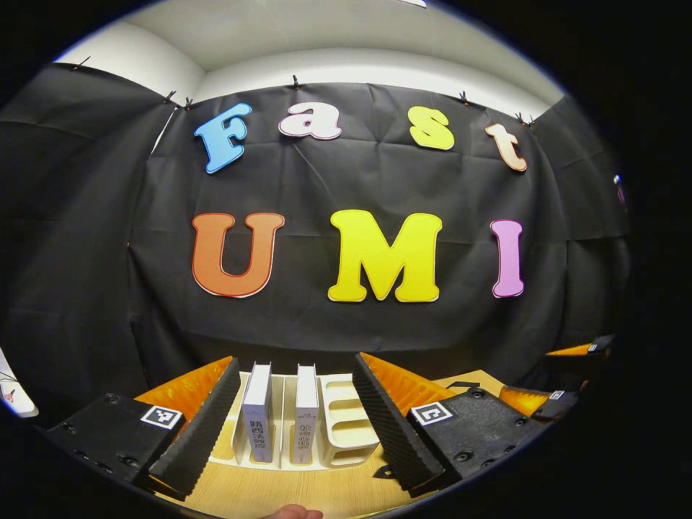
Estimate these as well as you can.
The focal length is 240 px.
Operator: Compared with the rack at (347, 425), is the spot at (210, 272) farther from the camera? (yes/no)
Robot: yes
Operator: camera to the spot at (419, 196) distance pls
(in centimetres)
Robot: About 63.0cm.
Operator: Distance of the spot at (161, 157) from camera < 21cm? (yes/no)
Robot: no
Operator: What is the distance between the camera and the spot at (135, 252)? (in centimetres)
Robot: About 48.3cm from the camera.
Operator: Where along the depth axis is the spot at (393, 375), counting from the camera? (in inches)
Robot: Estimated at 4.6in.
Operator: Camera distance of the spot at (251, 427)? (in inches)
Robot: The spot at (251, 427) sits about 8.4in away.
